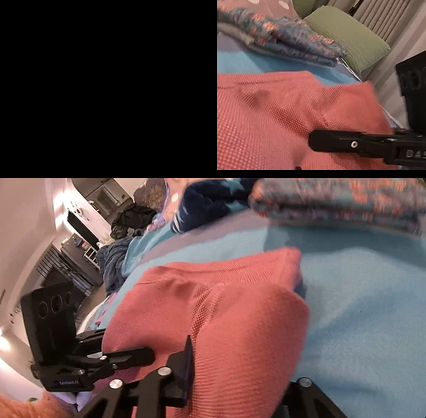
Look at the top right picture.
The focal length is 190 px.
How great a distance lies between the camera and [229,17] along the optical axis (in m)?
0.28

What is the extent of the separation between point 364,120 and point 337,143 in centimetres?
5.2

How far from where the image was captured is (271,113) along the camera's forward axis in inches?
5.85

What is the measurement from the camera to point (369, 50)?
1.01 m

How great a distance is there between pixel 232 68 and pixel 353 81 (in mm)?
409

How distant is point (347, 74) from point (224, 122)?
1.695 feet

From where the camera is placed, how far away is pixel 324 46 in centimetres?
36.7

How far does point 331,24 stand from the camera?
3.737 ft

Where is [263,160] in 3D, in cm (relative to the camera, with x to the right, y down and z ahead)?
(-2.5, 3.3, 7.4)

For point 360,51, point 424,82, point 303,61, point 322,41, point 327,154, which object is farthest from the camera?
point 360,51

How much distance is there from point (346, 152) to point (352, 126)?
3.8cm

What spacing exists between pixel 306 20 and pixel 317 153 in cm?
119.2

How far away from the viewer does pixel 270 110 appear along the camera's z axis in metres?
0.15

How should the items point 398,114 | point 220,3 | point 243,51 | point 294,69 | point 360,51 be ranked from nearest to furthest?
point 243,51 < point 294,69 < point 220,3 < point 360,51 < point 398,114

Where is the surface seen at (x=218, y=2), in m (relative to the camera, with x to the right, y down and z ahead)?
(-0.358, -0.341, 0.588)

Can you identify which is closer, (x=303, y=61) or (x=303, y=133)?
(x=303, y=133)

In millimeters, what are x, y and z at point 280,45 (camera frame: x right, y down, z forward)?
(-57, -58, 263)

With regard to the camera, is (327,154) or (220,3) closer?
(327,154)

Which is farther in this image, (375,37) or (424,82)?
(375,37)

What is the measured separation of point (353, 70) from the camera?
3.300 feet

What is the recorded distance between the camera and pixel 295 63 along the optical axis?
320mm

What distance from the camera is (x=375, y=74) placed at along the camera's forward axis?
126.4 centimetres

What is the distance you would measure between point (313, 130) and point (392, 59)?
3.835 feet
